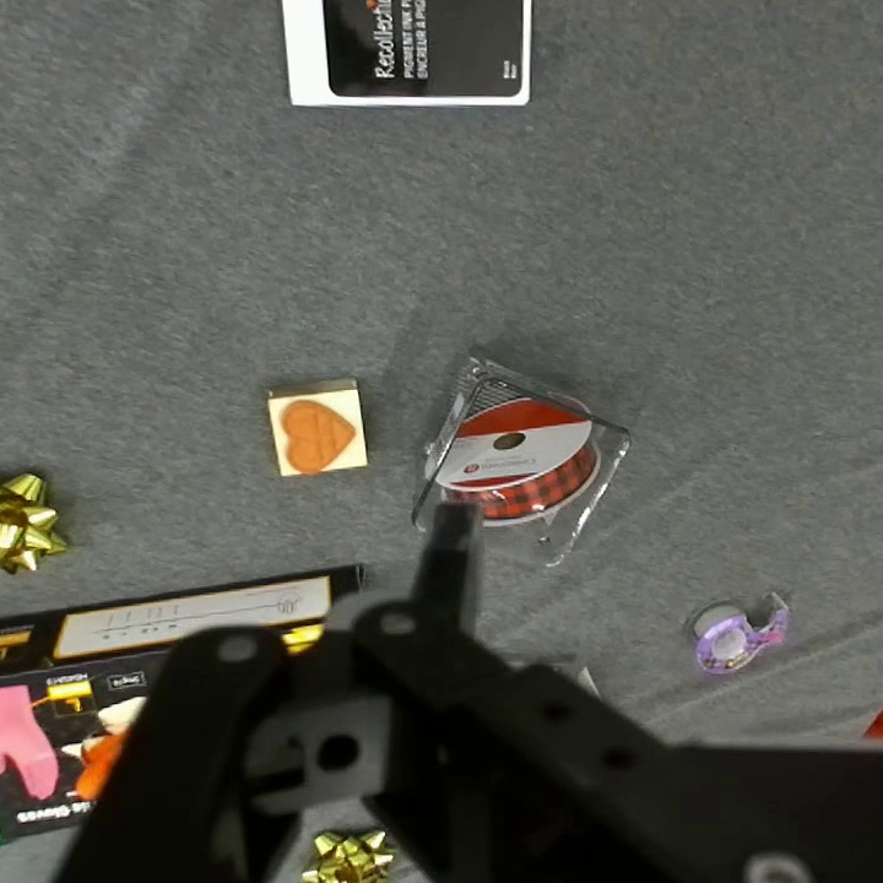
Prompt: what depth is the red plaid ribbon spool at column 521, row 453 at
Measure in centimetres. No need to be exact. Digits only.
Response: 51

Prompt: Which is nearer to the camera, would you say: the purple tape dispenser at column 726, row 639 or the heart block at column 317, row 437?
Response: heart block

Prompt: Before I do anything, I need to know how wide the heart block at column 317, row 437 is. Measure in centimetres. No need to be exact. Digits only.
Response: 5

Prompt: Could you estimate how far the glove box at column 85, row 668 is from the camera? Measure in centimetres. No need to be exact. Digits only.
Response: 54

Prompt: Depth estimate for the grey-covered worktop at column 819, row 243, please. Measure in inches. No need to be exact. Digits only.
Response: 23

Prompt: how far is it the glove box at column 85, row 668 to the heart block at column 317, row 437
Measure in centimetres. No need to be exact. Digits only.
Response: 20

